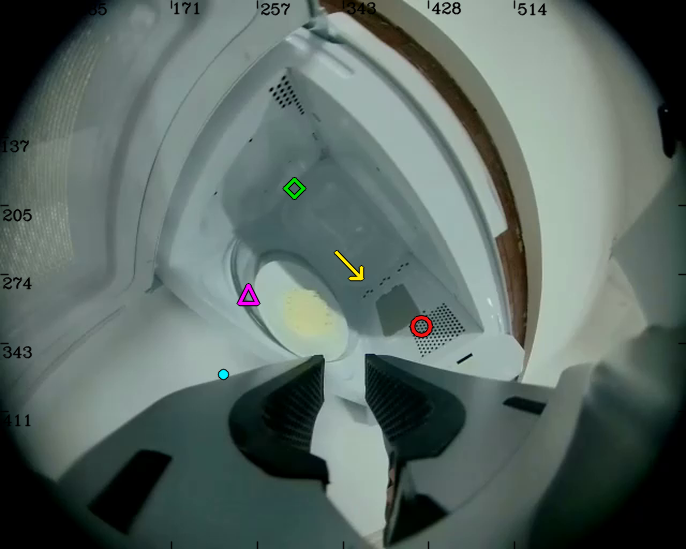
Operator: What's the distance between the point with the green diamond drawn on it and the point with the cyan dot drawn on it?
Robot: 32.5 centimetres
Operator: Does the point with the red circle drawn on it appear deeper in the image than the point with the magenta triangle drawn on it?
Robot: yes
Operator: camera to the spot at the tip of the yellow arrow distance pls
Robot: 38.6 centimetres
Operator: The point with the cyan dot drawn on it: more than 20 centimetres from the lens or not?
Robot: no
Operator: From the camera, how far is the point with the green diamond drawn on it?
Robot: 29.6 centimetres
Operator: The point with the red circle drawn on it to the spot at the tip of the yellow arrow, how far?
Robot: 19.5 centimetres
